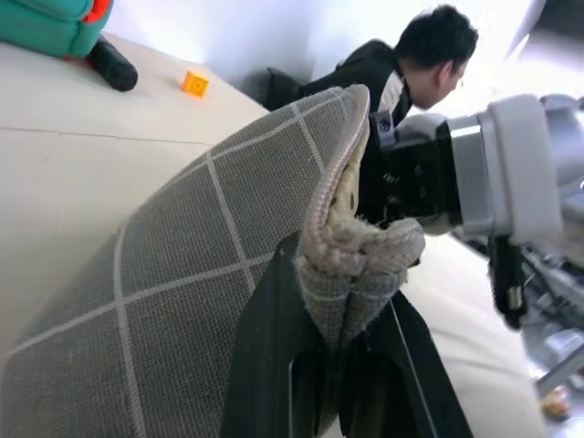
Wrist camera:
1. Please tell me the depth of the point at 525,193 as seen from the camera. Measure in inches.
4.5 inches.
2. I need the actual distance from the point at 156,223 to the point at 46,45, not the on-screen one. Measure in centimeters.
38.4 centimeters.
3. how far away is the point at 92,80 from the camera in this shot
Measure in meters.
0.414 meters.
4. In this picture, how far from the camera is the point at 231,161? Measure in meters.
0.130 meters.
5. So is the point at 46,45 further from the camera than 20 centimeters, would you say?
Yes.
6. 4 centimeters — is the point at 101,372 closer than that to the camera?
No.
